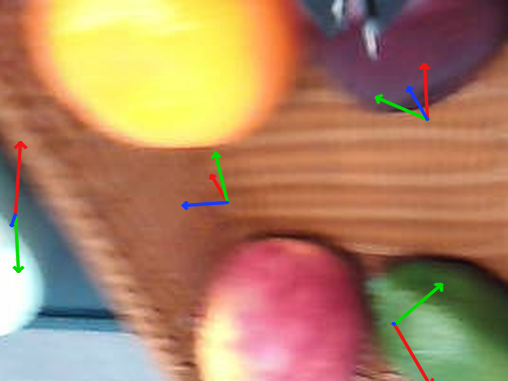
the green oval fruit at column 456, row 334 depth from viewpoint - 34 cm
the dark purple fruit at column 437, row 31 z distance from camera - 22 cm
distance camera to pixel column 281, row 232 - 39 cm
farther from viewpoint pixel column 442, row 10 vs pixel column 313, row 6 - pixel column 442, row 10
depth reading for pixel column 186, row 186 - 37 cm
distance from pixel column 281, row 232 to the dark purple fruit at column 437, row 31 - 18 cm
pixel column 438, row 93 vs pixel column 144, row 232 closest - pixel column 438, row 93
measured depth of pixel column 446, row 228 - 36 cm
